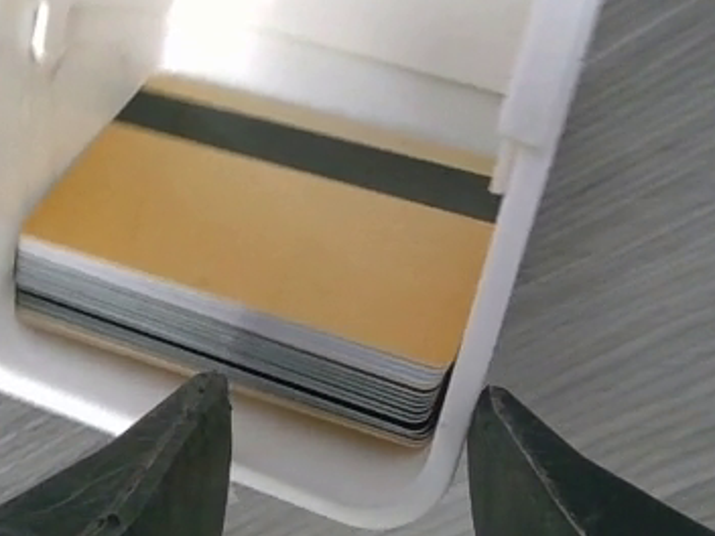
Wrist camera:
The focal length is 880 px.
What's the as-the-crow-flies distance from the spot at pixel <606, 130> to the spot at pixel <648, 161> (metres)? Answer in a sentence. The segment joining the spot at pixel <606, 130> and the spot at pixel <648, 161> has a length of 0.011 metres.
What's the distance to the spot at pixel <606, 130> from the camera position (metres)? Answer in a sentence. From where the picture was taken, the spot at pixel <606, 130> is about 0.181 metres away.
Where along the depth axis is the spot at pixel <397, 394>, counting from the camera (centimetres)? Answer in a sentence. The estimated depth of the spot at pixel <397, 394> from the camera is 15.2 centimetres.
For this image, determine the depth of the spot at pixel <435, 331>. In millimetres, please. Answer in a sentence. From the lens, the spot at pixel <435, 331> is about 152 millimetres away.
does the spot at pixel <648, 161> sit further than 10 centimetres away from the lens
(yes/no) yes
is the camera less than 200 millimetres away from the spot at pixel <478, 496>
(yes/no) yes
